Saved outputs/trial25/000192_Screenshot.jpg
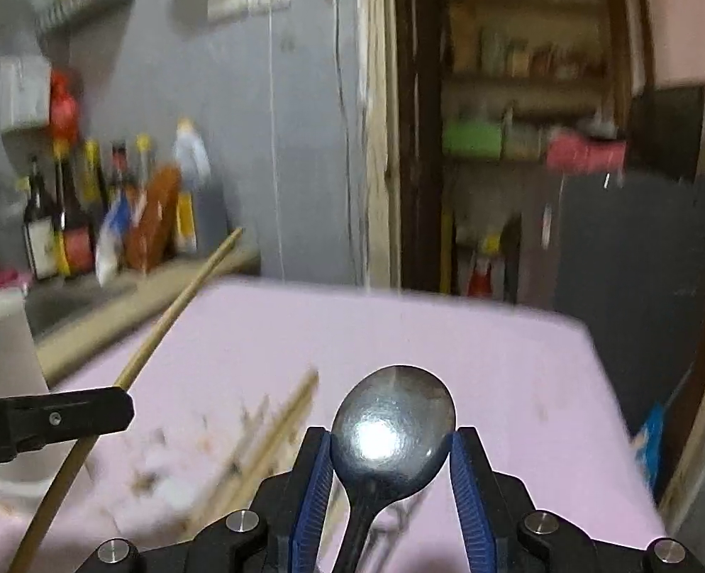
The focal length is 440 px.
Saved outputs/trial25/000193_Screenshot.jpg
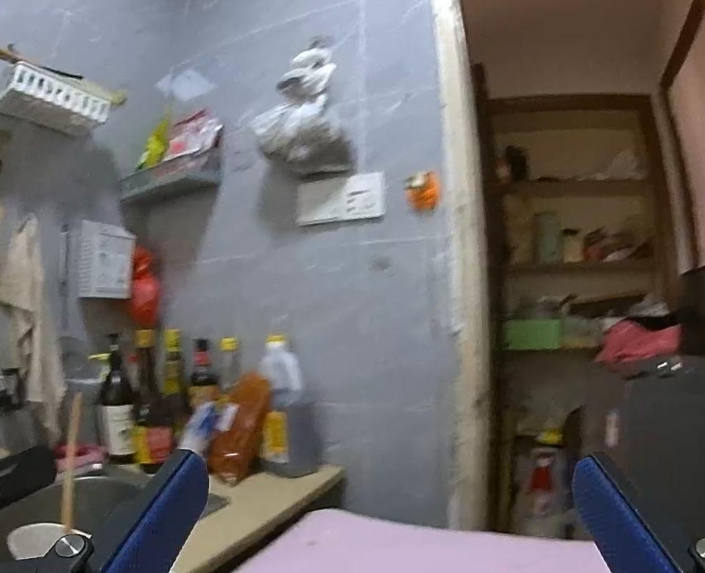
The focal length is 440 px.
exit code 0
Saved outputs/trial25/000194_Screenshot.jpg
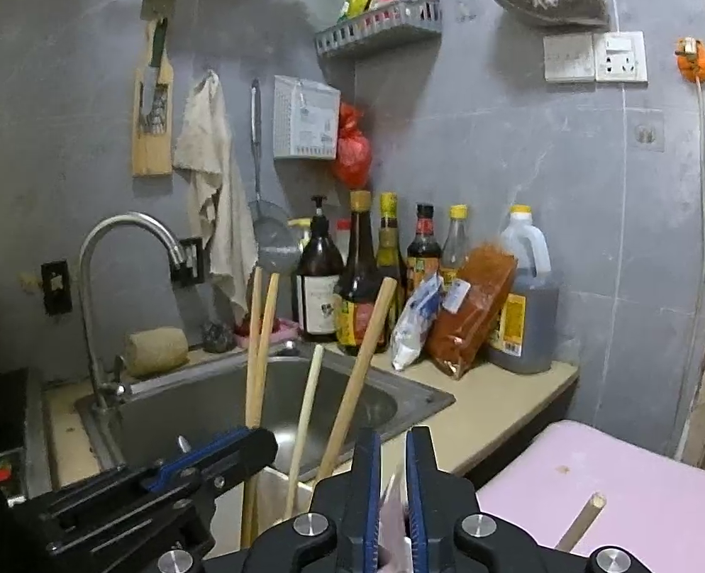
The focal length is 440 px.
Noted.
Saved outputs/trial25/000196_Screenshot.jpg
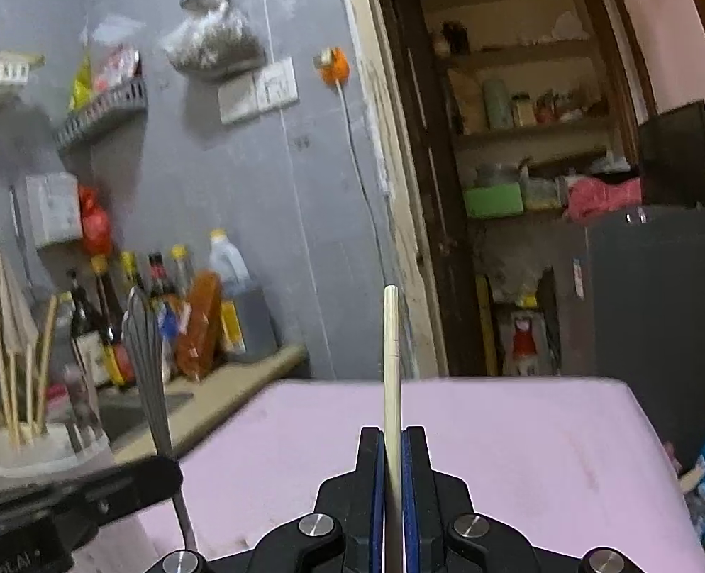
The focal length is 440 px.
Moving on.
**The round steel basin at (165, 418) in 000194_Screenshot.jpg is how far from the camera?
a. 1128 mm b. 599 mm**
b

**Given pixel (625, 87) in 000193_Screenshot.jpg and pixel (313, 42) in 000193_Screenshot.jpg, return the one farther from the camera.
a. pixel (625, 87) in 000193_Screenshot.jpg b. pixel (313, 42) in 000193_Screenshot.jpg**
a

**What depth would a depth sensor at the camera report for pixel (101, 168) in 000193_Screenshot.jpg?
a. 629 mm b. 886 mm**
b

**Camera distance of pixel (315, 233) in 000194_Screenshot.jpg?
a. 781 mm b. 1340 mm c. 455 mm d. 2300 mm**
a

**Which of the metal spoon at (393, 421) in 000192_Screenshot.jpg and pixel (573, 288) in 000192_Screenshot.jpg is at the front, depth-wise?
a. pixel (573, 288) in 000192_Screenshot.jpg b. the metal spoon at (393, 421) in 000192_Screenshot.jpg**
b

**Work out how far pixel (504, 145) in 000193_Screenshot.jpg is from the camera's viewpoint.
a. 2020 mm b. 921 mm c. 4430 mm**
a

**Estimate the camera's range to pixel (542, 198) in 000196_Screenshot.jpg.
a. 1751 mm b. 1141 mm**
a

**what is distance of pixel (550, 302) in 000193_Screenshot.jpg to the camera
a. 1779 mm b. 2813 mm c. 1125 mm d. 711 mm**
a

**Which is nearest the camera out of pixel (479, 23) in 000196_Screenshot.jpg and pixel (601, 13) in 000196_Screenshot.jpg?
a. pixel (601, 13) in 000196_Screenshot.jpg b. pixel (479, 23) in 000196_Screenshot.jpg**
a

